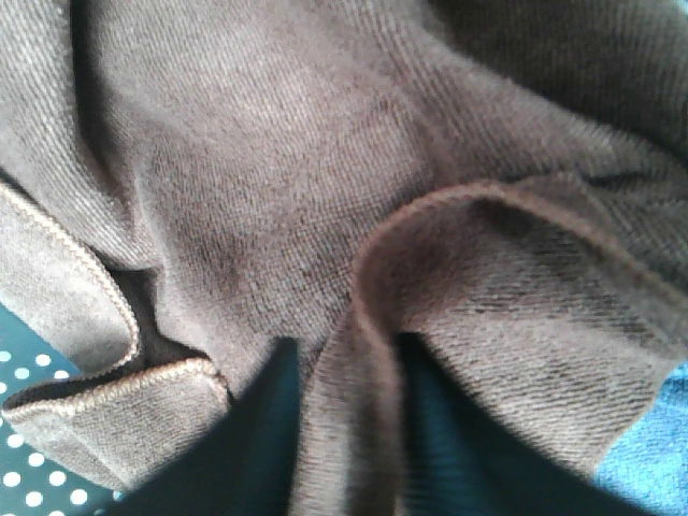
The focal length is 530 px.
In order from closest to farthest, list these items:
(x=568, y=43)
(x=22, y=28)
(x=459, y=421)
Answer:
(x=459, y=421), (x=568, y=43), (x=22, y=28)

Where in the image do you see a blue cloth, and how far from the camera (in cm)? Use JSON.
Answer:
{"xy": [656, 453], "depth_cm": 14.2}

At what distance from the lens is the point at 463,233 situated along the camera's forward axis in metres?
0.117

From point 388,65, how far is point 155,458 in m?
0.144

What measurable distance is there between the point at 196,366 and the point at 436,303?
87 mm

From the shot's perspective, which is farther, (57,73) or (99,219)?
(99,219)

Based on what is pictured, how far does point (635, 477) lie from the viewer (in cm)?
14.3

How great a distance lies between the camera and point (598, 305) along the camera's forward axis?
114 mm

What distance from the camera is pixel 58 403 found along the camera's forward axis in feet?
0.530

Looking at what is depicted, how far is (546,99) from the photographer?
4.18 inches

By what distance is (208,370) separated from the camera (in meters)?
0.170

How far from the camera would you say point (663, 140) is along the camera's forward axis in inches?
3.98

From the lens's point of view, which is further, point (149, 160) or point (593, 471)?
point (149, 160)

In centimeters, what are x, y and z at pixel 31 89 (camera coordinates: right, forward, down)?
(-7.8, 13.4, -3.6)

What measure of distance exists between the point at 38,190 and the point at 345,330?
98mm

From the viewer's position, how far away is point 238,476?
0.067m

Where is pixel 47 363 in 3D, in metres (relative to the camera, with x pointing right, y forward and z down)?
(-0.121, 0.221, 0.053)

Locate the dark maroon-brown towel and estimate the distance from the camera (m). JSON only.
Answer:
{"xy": [281, 161], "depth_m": 0.139}

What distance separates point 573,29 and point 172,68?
3.92 inches
